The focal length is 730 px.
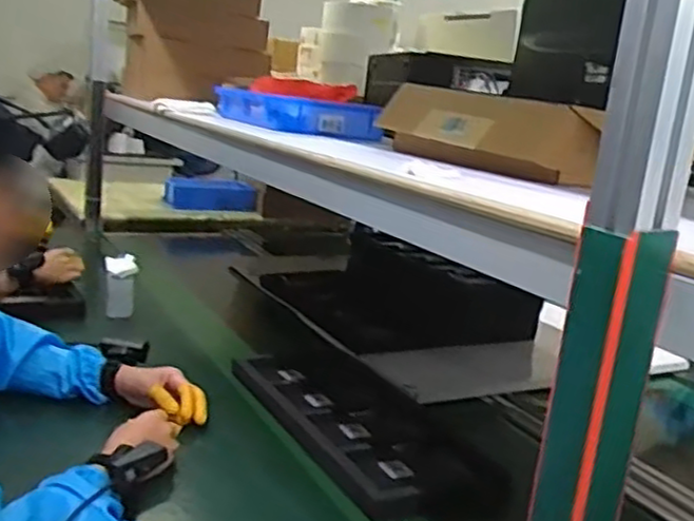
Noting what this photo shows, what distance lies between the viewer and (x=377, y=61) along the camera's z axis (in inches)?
67.56

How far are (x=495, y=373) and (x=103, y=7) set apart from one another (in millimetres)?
1844

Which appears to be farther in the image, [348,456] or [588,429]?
[348,456]

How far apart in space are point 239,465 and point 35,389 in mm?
304

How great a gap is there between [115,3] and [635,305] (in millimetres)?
2420

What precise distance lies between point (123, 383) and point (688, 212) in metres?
0.798

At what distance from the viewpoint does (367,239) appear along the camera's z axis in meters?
1.707

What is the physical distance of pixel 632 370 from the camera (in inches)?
18.98

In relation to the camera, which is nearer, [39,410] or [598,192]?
[598,192]

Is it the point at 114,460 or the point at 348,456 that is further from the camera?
the point at 348,456

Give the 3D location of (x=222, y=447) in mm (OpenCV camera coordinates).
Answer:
(-163, 245, 957)

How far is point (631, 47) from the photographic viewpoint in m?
0.455

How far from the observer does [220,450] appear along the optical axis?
952 mm

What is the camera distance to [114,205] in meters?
2.053

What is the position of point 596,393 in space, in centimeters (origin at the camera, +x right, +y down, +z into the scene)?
(16.2, 8.6, 47.4)

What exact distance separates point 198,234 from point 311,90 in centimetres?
95.0

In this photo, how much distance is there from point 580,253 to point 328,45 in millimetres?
1944

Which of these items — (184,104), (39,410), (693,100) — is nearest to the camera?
(693,100)

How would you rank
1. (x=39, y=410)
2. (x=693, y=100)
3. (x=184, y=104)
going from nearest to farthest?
(x=693, y=100) → (x=39, y=410) → (x=184, y=104)

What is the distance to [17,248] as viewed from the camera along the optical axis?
3.035ft

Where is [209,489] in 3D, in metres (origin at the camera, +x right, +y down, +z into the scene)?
(-0.165, 0.276, 0.879)

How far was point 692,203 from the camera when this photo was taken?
93.4 centimetres

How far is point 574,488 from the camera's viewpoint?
490 millimetres
